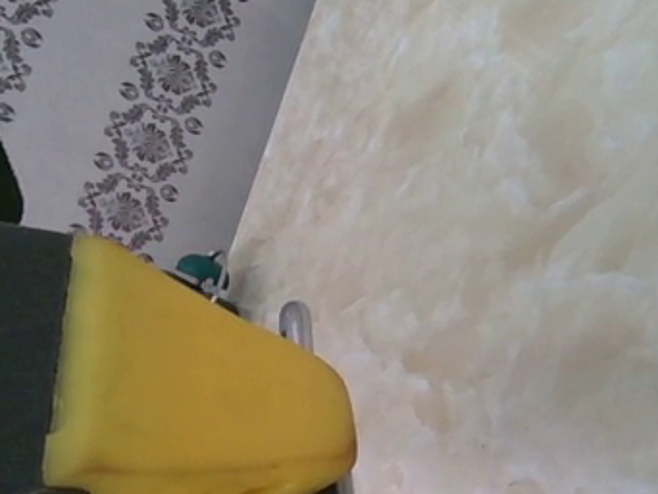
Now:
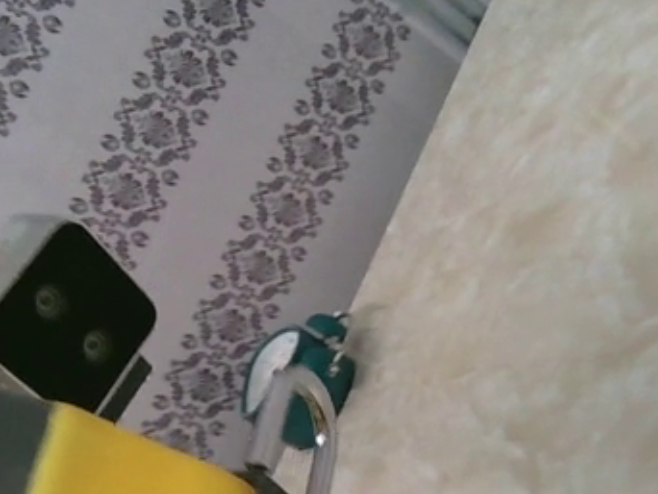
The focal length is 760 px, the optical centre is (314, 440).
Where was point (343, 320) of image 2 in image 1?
[218, 258]
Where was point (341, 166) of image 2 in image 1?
[207, 89]
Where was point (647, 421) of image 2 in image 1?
[572, 325]
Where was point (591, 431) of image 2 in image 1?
[505, 347]
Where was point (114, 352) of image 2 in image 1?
moved
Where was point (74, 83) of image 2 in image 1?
out of view
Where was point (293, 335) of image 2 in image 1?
hidden
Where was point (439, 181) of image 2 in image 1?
[315, 89]
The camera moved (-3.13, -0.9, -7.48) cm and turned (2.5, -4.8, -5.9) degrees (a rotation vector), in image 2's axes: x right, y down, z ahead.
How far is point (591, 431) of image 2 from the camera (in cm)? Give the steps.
Same point in image 1: (505, 347)
Lens distortion: small
Corrected for the turn = (505, 347) rotated by (-2.5, 4.8, 5.9) degrees = (580, 402)
Disparity in y = 402 - 431 = -29 px
Pixels from centre = 402 - 440 = -38 px
Depth = (focal length × move down - pixels from centre × move ahead) / disparity = (760 × (-0.9) - (-38) × (-7.48)) / (-29) = (-684 - 284.24) / (-29) = -968.24 / (-29) = 33.4 cm
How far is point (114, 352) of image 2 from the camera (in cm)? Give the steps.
Same point in image 1: it moved, so can't triangulate
Depth ≈ 20.6 cm
